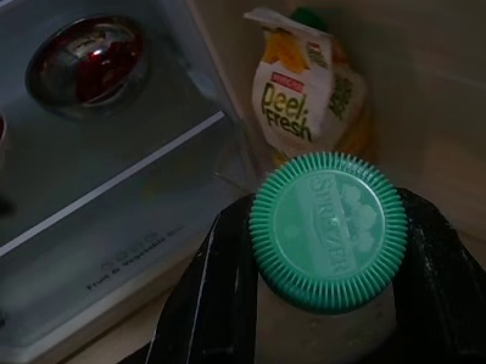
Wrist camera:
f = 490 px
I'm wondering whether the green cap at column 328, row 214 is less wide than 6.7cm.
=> yes
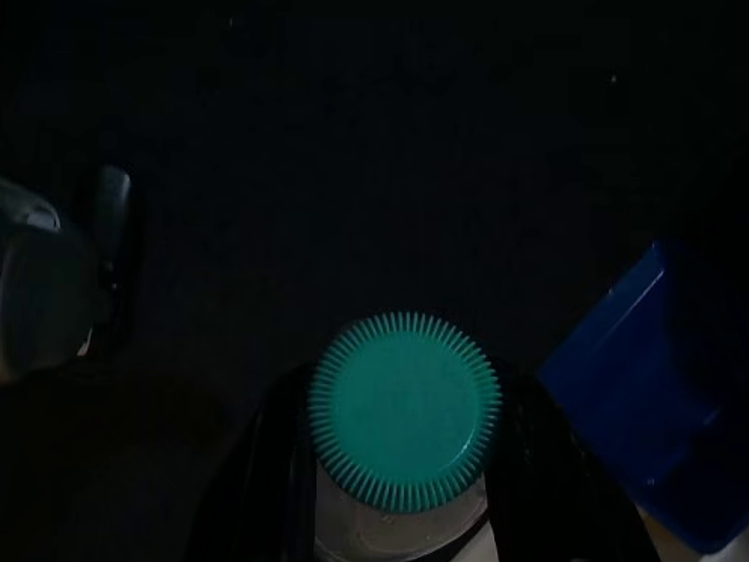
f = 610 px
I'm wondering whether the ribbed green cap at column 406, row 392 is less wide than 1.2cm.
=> no
